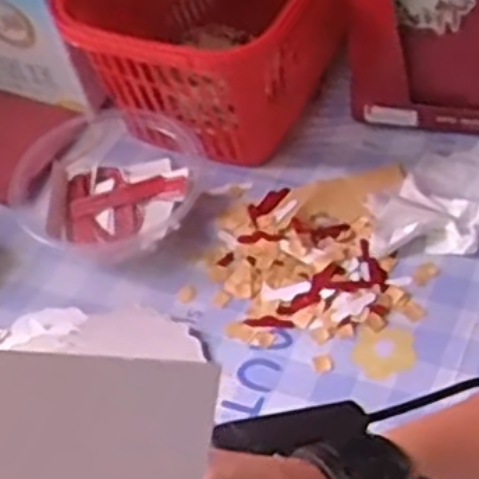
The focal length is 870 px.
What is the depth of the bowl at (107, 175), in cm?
55.7
